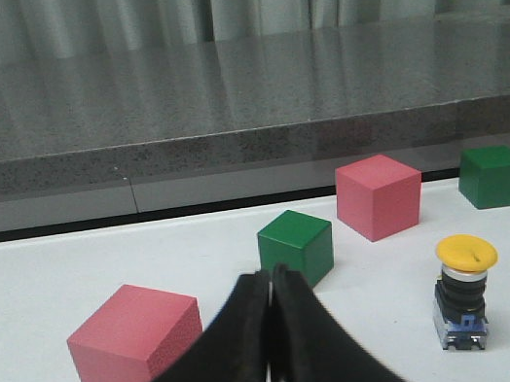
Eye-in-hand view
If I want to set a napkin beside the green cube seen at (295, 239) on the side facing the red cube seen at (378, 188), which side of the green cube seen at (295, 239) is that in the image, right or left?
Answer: right
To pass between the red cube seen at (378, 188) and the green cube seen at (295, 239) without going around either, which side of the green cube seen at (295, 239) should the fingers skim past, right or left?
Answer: right
